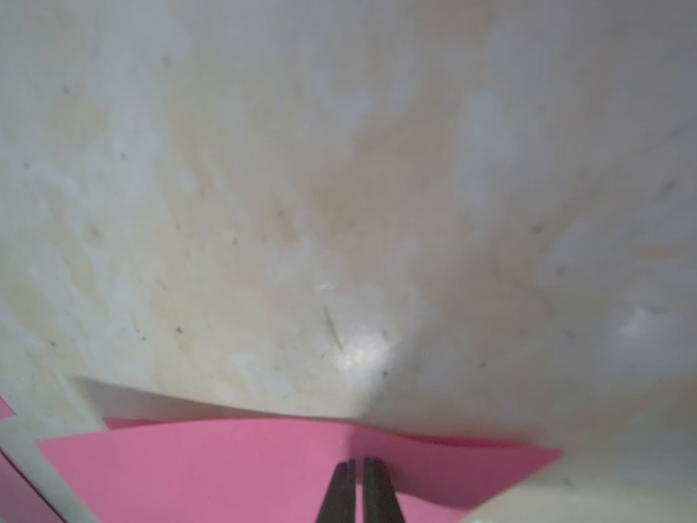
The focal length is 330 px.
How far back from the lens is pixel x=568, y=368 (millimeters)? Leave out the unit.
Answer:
62
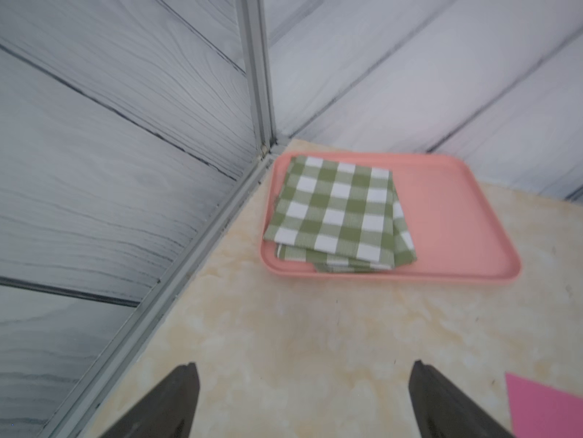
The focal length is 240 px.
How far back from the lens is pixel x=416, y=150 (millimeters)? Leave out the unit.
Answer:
415
